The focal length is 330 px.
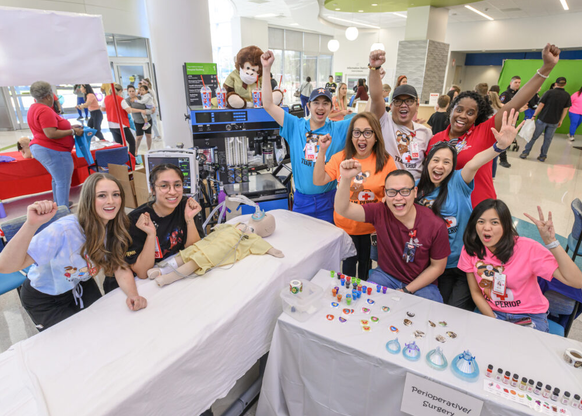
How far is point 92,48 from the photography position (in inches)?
147

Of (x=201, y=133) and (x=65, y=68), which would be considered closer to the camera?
(x=201, y=133)

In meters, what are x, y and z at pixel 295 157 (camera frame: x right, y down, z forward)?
(0.04, -0.41, 2.65)

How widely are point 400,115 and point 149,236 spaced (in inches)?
75.7

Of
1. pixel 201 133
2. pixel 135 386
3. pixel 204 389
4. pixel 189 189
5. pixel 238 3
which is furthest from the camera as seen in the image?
pixel 238 3

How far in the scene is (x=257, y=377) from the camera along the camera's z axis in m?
1.99

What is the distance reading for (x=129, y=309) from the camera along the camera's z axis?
149 cm

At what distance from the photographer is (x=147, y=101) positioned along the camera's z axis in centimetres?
696

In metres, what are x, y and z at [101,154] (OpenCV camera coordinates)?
(-2.74, -0.77, 4.76)

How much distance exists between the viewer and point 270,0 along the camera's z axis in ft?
30.0

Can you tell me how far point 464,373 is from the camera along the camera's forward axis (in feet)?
3.91

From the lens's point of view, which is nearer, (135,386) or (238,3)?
(135,386)

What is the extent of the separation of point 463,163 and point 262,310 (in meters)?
1.69

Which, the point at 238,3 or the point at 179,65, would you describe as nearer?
the point at 179,65

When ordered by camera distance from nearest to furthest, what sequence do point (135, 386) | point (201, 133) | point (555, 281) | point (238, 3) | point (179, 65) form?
point (135, 386)
point (555, 281)
point (201, 133)
point (179, 65)
point (238, 3)

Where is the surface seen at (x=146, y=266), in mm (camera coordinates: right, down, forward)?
(-785, 319, 1782)

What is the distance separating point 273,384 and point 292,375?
11 centimetres

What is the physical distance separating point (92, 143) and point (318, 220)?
15.7ft

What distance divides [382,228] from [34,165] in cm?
504

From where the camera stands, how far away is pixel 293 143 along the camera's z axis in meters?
2.66

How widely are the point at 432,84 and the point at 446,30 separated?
188 inches

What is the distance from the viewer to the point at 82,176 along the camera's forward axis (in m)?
5.24

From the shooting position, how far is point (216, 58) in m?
14.4
